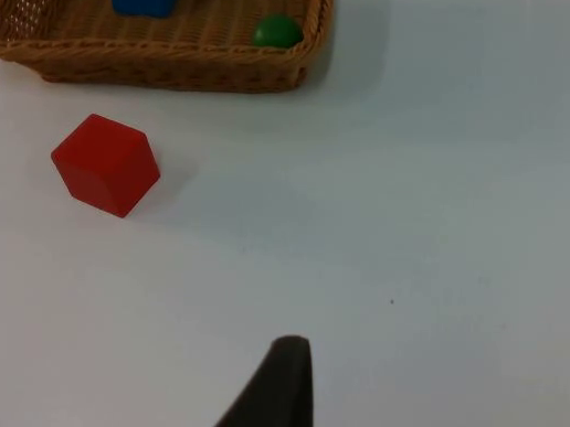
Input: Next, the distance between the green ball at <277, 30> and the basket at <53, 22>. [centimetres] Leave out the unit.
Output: 23.4
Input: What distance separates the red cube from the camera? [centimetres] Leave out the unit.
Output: 47.3
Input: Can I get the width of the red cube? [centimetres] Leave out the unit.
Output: 6.7
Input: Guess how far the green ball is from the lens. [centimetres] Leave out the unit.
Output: 56.9
